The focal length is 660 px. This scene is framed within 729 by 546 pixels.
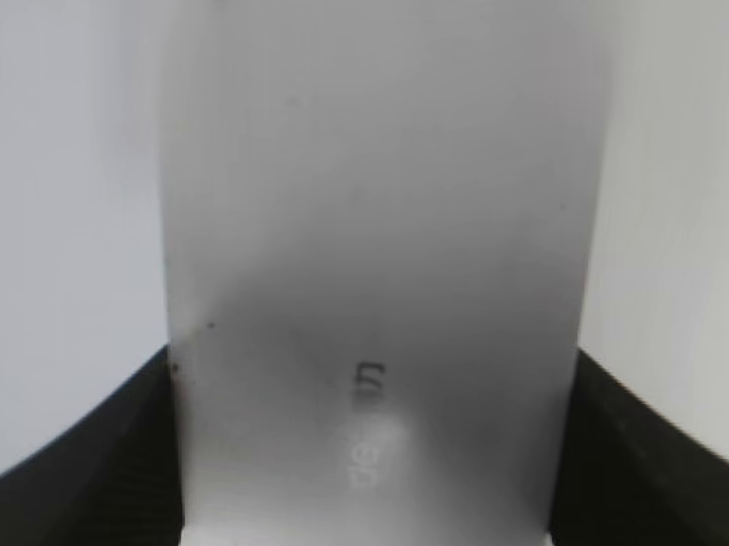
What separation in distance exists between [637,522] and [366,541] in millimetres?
48

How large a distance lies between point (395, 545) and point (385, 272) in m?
0.05

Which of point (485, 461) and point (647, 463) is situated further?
point (485, 461)

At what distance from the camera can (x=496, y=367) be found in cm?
9.7

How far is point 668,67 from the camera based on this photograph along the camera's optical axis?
8.25 inches

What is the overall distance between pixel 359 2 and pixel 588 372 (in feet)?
0.21

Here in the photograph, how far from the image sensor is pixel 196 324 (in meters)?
0.10

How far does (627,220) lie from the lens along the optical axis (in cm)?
21.9

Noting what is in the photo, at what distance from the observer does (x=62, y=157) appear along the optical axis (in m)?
0.20

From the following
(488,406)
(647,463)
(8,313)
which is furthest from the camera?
(8,313)

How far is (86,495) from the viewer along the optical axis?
75mm

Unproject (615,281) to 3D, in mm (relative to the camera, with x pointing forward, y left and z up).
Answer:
(224, -85, -3)

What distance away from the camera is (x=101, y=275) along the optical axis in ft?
0.68

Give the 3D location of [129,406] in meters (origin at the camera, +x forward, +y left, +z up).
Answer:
(0.094, 0.033, -0.019)

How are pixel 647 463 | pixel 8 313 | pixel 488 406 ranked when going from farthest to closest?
pixel 8 313 → pixel 488 406 → pixel 647 463

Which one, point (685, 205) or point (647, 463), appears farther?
point (685, 205)

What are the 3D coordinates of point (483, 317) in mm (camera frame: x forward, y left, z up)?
(95, -17, -6)

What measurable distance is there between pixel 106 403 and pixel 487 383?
55mm

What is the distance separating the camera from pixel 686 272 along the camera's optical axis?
224 millimetres

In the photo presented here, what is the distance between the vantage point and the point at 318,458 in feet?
0.34

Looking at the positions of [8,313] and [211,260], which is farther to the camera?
[8,313]

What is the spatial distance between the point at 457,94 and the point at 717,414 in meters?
0.20

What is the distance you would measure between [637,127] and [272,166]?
16.4 centimetres
